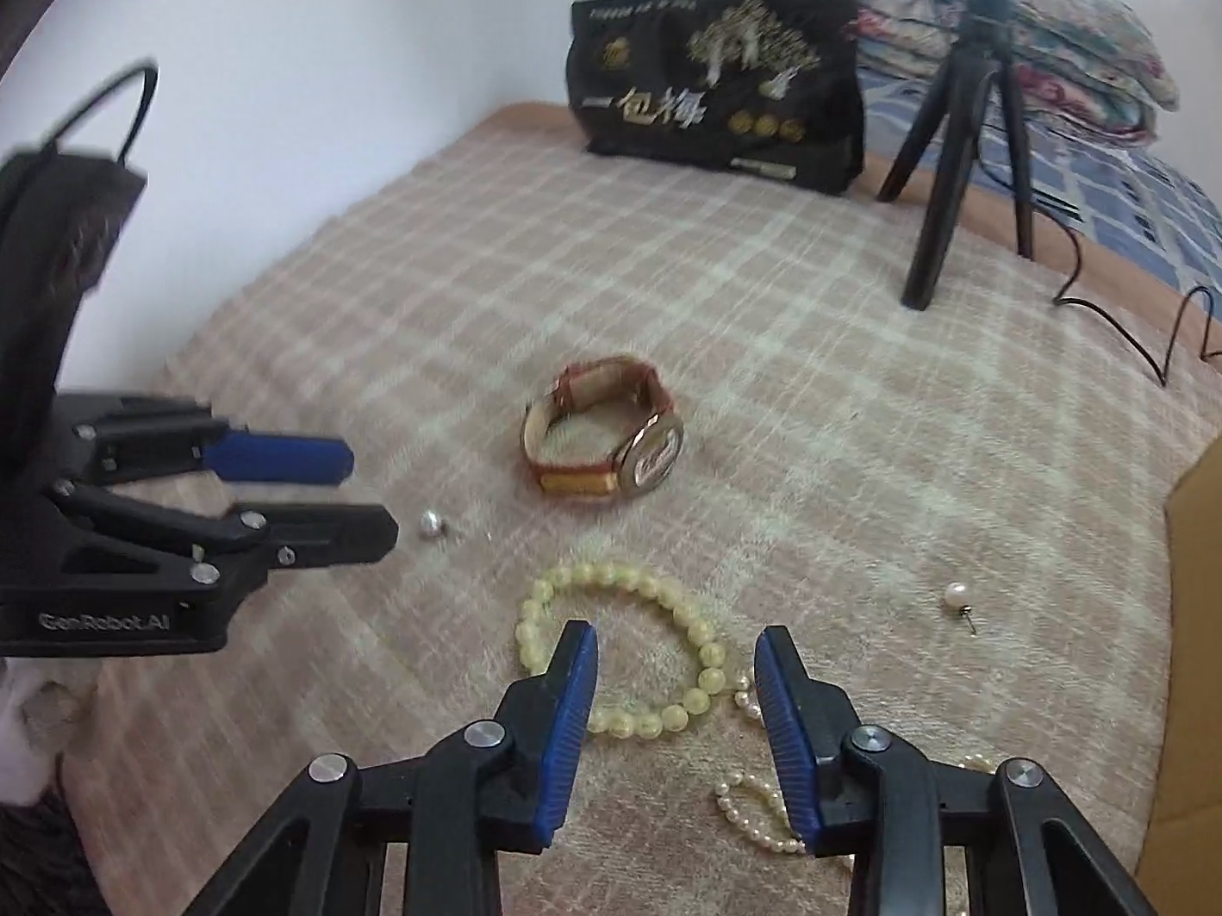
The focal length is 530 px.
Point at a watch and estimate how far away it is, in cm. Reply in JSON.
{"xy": [647, 451], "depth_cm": 18.2}
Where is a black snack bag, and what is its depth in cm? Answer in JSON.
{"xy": [743, 82], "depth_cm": 28.2}
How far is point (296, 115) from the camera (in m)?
0.287
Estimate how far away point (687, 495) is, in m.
0.185
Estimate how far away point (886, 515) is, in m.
0.174
